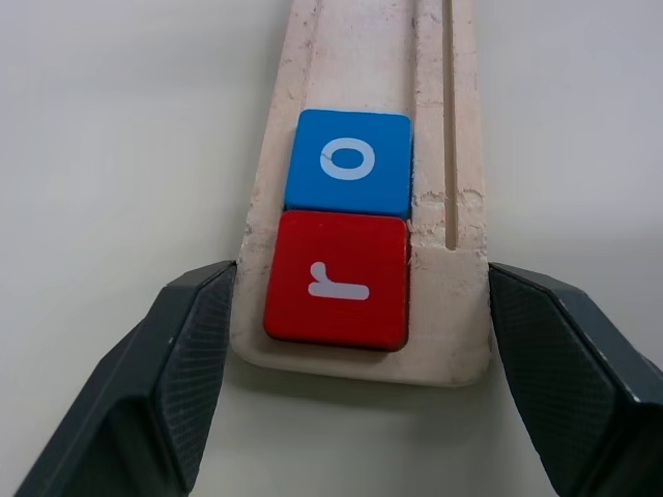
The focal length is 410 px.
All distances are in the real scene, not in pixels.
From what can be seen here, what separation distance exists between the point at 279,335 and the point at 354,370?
1.8 centimetres

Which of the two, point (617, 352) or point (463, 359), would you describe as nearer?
point (617, 352)

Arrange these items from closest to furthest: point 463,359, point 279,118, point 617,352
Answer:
1. point 617,352
2. point 463,359
3. point 279,118

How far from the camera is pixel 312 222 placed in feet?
0.314

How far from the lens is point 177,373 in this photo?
63mm

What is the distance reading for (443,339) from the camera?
0.090 m

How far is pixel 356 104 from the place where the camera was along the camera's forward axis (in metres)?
0.120

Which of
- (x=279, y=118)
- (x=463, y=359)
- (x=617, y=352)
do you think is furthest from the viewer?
(x=279, y=118)

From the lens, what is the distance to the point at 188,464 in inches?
2.66

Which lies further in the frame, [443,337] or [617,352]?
[443,337]

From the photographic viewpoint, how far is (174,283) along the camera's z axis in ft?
0.264

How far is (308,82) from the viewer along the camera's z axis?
124 millimetres

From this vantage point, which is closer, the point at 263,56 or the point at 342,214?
the point at 342,214

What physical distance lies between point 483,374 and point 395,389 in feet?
0.072

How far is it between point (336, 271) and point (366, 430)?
39mm

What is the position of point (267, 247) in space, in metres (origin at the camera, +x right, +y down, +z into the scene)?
(-0.016, -0.001, 0.101)

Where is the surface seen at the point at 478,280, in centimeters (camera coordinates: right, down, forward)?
(3.5, 0.6, 9.5)

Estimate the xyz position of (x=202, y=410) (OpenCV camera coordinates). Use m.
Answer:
(-0.023, 0.029, 0.073)

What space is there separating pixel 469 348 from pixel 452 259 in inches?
0.84

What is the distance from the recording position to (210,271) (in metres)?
0.088

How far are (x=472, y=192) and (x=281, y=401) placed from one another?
71 millimetres

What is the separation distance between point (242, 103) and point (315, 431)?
10.6 centimetres

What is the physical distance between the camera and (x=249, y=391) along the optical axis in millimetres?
99
